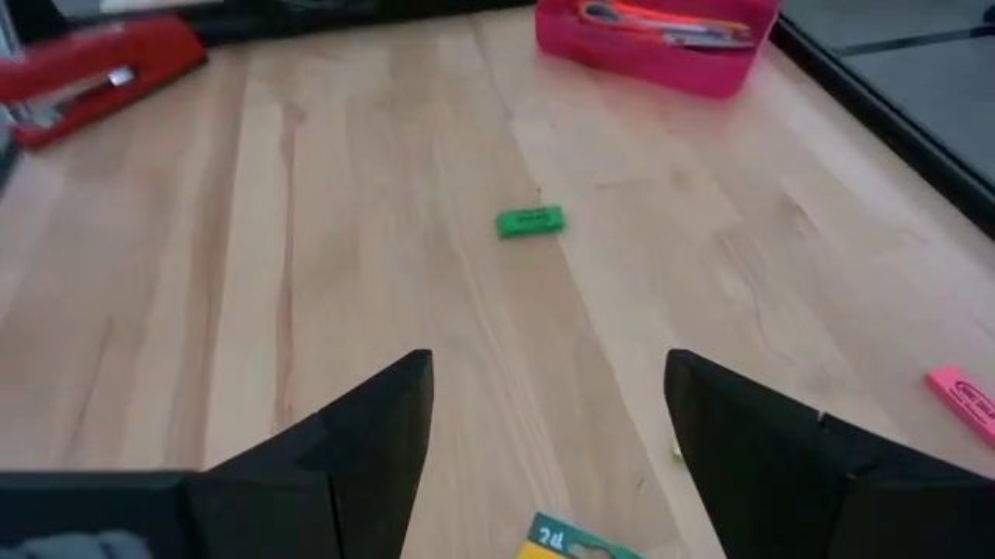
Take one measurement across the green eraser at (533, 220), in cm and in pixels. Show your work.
True size ~ 4.9 cm
Endpoints: (496, 225), (562, 217)
Size in the image = sqrt((562 - 496)**2 + (225 - 217)**2) = 66 px
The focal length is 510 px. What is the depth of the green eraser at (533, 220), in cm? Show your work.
Depth = focal length * true size / size in the image = 510 * 4.9 / 66 = 37.9 cm
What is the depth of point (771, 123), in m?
0.441
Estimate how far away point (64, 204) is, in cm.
39.4
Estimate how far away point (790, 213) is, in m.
0.374
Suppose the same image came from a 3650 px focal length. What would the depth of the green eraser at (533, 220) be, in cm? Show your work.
Depth = focal length * true size / size in the image = 3650 * 4.9 / 66 = 271.0 cm
